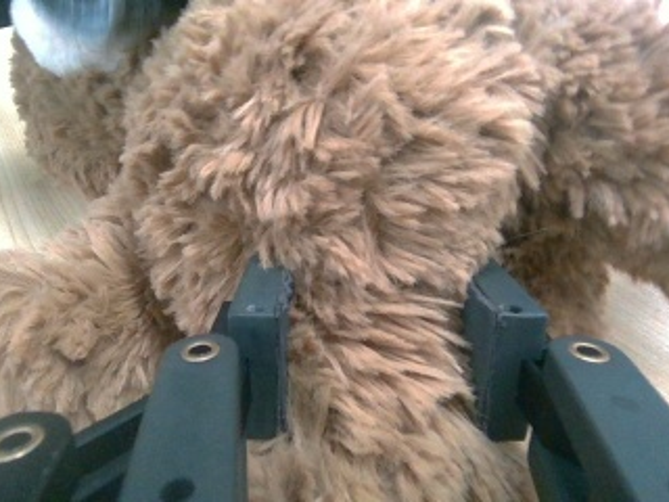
Q1. How far is the brown teddy bear located at (345, 157) from me, looking through this camera? Use a full sentence.
A1. From the viewpoint of this photo, the brown teddy bear located at (345, 157) is 7.9 centimetres away.

Q2. How far is pixel (471, 306) from me, looking through this camera? Use a full sentence.
A2. From the viewpoint of this photo, pixel (471, 306) is 8.1 centimetres away.

Q3. How far is pixel (628, 199) from me, looking through this camera? Use a full sentence.
A3. From the viewpoint of this photo, pixel (628, 199) is 8.9 centimetres away.

Q4. How far is pixel (245, 168) from me, looking through this camera? Use a full sentence.
A4. From the viewpoint of this photo, pixel (245, 168) is 8.4 centimetres away.

Q5. How far is pixel (394, 398) from me, looking through this camera? Use a full sentence.
A5. From the viewpoint of this photo, pixel (394, 398) is 7.8 centimetres away.

Q6. How far is pixel (316, 180) from me, looking through this camera? Use a full sentence.
A6. From the viewpoint of this photo, pixel (316, 180) is 8.0 centimetres away.

Q7. Tell me if pixel (266, 78) is beyond 12 centimetres from the camera. (Y/N)
A7. N

Q8. I'd like to know the distance between the brown teddy bear located at (345, 157) and pixel (471, 306). Use a full sentence.
A8. The brown teddy bear located at (345, 157) and pixel (471, 306) are 3.4 centimetres apart.

